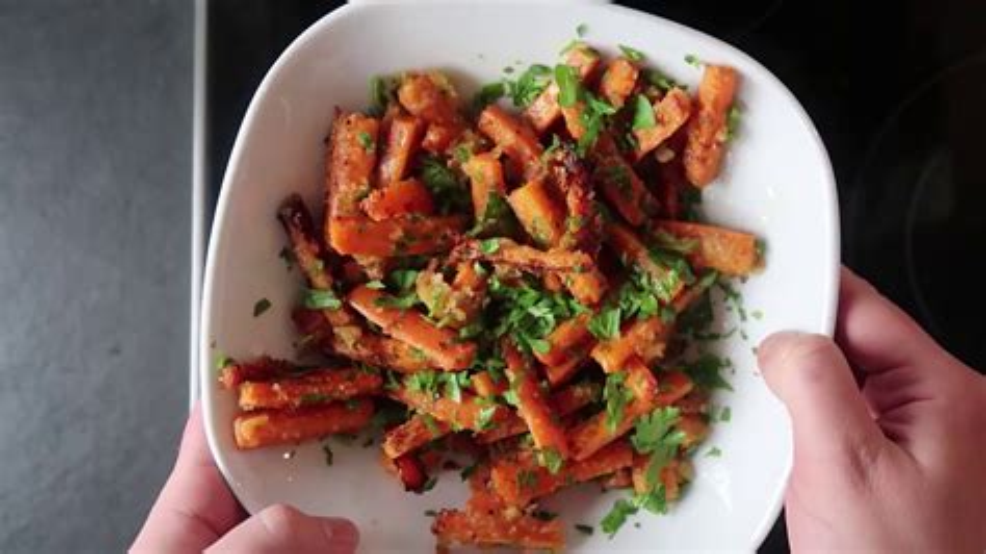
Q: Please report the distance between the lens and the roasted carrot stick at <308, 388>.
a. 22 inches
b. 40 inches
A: a
